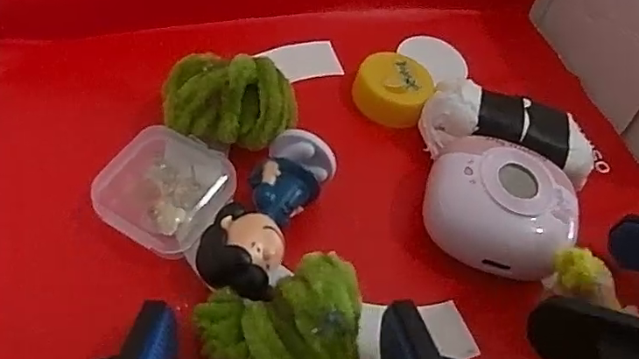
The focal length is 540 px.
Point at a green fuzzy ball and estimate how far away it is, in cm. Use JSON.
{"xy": [221, 102], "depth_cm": 15.0}
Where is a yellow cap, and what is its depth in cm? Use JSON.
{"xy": [390, 86], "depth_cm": 18.7}
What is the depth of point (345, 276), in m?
0.12
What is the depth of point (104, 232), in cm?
14.7
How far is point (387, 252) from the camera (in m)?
0.16
